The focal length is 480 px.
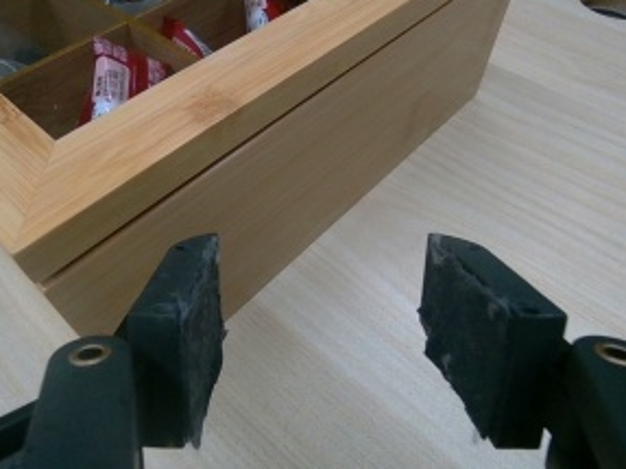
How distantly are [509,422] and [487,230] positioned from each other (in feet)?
0.470

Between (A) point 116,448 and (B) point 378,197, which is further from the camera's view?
(B) point 378,197

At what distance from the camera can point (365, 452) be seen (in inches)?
5.96

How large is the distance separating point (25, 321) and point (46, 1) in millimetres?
137

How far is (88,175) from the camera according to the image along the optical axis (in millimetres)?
102

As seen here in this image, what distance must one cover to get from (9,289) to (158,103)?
0.119m

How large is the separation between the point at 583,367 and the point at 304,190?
117 millimetres

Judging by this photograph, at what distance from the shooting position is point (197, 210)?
0.127 meters

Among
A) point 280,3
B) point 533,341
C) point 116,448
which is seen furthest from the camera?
point 280,3

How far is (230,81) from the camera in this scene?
12.4 cm

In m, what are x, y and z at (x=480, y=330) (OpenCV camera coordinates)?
(0.027, 0.016, 0.079)

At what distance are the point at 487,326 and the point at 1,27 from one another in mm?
221

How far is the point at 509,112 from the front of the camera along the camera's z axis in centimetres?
25.8

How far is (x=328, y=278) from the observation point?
191mm

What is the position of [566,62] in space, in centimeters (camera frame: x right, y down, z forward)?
(14.8, -10.1, 28.9)

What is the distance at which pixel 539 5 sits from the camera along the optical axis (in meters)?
0.329

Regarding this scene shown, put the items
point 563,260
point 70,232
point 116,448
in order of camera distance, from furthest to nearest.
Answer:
1. point 563,260
2. point 70,232
3. point 116,448

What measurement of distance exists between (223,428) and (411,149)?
5.99 inches

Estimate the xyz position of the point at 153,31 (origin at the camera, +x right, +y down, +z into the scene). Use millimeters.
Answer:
(-56, -72, 164)

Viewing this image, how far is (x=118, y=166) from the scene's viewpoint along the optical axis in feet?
0.340

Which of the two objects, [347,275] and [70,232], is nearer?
[70,232]

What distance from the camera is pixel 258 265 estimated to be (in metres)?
0.173
